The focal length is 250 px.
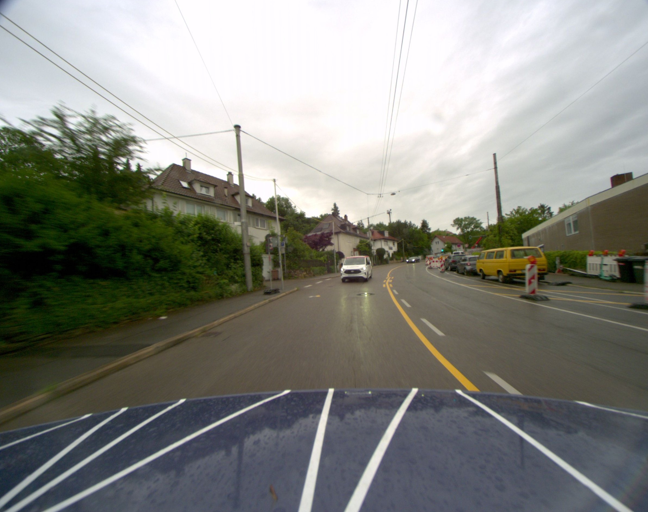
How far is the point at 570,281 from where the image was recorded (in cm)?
1268

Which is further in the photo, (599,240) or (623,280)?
(599,240)

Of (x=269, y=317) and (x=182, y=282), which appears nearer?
(x=269, y=317)

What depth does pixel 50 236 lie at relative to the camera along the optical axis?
5.50 m

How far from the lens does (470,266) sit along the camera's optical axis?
18473 mm

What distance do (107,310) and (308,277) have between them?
734 inches

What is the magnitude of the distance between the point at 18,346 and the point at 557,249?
1762 inches

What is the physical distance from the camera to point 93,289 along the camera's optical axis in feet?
21.4

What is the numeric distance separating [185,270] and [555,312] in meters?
12.5

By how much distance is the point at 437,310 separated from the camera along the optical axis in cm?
833

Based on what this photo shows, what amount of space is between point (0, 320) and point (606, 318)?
533 inches

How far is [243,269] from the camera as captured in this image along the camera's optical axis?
14830 mm

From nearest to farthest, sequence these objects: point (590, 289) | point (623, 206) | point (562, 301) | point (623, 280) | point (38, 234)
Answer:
point (38, 234)
point (562, 301)
point (623, 280)
point (590, 289)
point (623, 206)

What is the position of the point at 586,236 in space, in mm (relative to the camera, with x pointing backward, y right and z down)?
(-23892, 26232, -1952)

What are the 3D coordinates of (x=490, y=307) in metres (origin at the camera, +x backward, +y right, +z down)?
(-8.31, 5.75, 1.77)

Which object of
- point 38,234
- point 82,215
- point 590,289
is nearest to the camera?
point 38,234

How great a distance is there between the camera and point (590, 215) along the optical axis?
23074mm

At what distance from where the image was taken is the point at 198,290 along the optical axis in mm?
10062

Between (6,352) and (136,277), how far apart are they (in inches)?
130

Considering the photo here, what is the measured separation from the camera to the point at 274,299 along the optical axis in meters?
10.9

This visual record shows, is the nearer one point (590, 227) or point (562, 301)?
point (562, 301)

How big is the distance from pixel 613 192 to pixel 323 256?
98.4 ft

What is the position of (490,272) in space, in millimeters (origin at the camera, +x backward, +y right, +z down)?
(-14216, 9793, 977)
